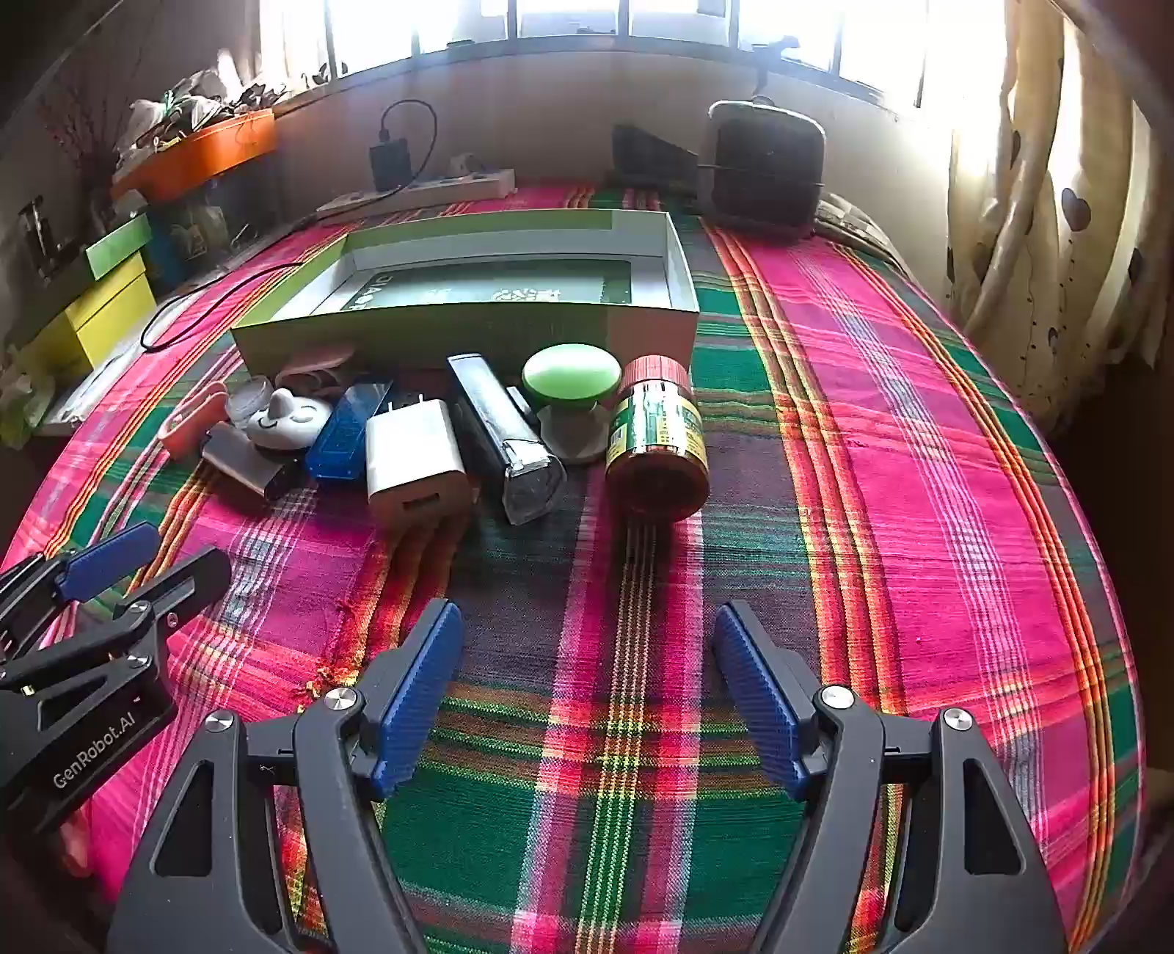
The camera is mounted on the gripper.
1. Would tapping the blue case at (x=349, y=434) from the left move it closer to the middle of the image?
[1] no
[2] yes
[2] yes
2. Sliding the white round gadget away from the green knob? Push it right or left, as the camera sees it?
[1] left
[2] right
[1] left
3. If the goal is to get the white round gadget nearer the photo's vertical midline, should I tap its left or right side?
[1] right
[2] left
[2] left
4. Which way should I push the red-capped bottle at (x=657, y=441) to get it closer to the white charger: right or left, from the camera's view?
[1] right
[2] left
[2] left
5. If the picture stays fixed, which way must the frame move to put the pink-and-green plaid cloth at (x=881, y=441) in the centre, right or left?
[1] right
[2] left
[1] right
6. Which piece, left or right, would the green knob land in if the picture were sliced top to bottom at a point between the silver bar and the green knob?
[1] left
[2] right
[2] right
